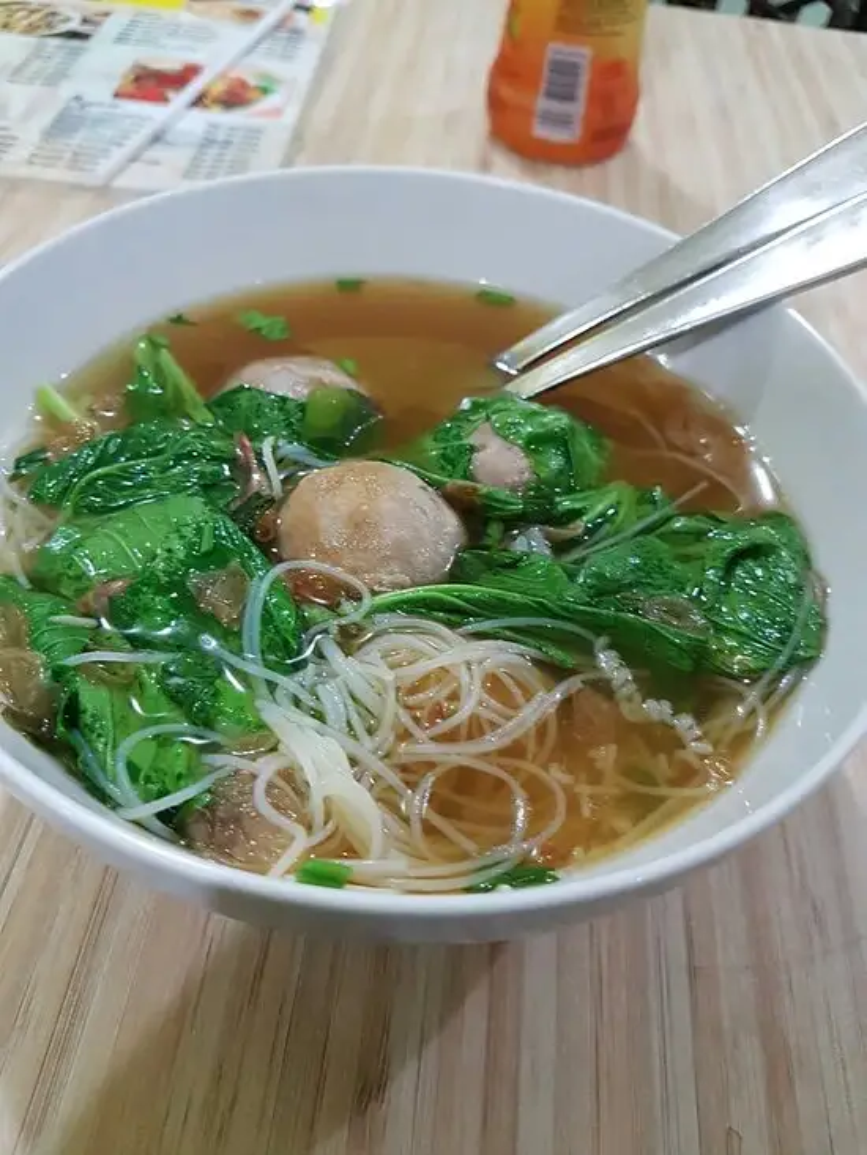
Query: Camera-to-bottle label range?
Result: 48.0 cm
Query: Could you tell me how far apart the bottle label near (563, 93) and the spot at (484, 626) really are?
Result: 20.4 cm
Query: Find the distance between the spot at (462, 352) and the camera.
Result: 41.1 cm
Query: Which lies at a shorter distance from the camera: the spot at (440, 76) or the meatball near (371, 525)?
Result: The meatball near (371, 525)
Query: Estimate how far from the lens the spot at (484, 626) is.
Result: 34.4 cm
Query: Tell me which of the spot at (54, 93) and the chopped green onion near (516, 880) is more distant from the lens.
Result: The spot at (54, 93)
